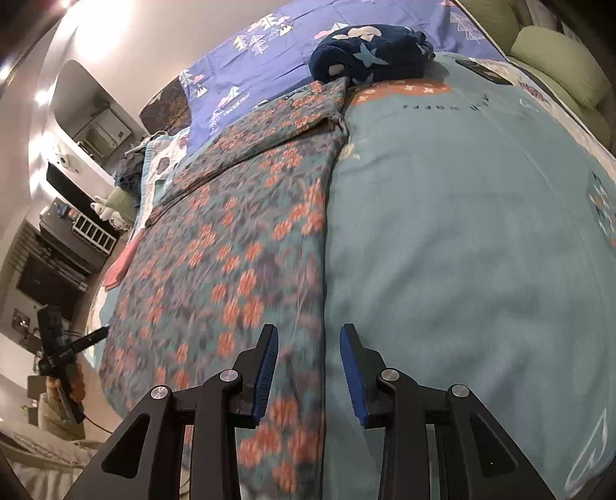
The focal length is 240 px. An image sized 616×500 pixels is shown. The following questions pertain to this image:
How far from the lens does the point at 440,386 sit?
0.09 metres

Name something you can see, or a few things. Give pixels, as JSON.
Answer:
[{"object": "wall", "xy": [103, 34]}]

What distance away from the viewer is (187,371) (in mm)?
160

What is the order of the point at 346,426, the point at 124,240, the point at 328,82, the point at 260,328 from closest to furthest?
the point at 346,426, the point at 260,328, the point at 328,82, the point at 124,240

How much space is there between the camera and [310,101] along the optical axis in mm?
297

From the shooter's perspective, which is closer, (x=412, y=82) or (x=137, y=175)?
(x=412, y=82)

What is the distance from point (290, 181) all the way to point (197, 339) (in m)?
0.16

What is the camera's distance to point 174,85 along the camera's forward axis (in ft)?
3.05

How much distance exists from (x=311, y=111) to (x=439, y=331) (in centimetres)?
29.3

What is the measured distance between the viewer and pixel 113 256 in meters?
2.69

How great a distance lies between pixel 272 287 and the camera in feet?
0.52

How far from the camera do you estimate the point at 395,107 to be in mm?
217

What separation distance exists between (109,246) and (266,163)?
13.457ft

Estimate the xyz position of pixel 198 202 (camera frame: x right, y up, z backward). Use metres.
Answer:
(-0.158, 0.096, -0.306)

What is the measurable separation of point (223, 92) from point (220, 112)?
0.16 m

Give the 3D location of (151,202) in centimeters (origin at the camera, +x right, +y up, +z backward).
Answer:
(-78.1, 33.4, -96.9)

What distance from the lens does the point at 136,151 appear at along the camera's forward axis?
1000mm

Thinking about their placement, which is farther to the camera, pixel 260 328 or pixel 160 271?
pixel 160 271
